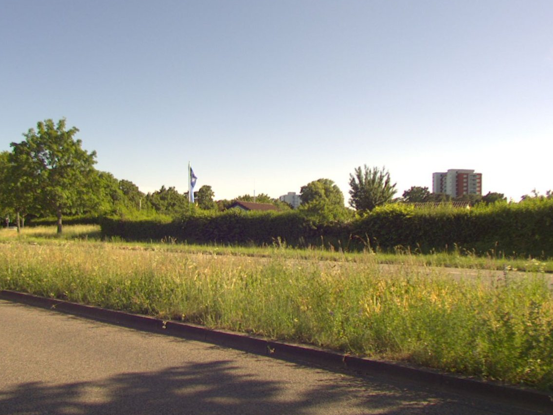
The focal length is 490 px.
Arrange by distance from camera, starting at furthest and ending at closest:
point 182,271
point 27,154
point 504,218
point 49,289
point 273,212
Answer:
point 27,154
point 273,212
point 504,218
point 49,289
point 182,271

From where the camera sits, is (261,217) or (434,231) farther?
(261,217)

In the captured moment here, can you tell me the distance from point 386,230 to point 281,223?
23.8 feet

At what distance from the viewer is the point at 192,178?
5140 cm

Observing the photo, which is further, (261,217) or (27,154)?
(27,154)

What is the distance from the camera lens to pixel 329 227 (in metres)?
31.4

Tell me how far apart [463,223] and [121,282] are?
2215 cm

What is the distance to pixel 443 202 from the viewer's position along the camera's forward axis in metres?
29.2

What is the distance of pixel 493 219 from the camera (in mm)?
26136

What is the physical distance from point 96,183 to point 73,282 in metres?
45.8

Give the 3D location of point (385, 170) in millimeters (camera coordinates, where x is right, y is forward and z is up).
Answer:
(7428, 34668, 2512)

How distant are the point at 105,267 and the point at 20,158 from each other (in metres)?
43.2

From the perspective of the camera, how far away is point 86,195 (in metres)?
51.6

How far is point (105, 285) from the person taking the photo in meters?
8.59

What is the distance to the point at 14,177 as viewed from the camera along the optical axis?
47.1 meters

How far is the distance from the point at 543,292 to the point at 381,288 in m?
2.07

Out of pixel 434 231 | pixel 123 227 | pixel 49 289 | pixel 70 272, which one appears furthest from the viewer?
pixel 123 227

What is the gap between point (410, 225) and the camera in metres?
28.1

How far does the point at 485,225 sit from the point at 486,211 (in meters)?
0.94

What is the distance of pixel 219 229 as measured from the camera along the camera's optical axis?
36.0 m

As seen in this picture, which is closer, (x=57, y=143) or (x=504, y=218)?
(x=504, y=218)

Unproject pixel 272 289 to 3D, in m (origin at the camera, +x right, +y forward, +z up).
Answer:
(-0.09, 8.37, -1.36)

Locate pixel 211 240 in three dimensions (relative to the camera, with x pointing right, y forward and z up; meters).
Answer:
(-5.01, 36.58, -2.43)
